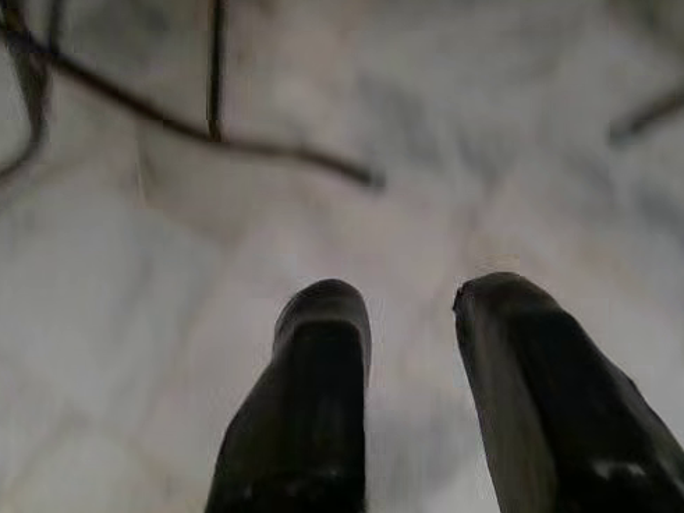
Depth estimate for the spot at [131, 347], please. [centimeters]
Its depth is about 78.5 cm.
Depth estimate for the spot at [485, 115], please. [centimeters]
Its depth is about 82.5 cm.
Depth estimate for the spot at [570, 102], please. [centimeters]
Its depth is about 82.3 cm.
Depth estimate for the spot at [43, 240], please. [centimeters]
Its depth is about 86.4 cm.
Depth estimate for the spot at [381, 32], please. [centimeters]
Its depth is about 89.4 cm.
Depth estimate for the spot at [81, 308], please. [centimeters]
Its depth is about 81.8 cm.
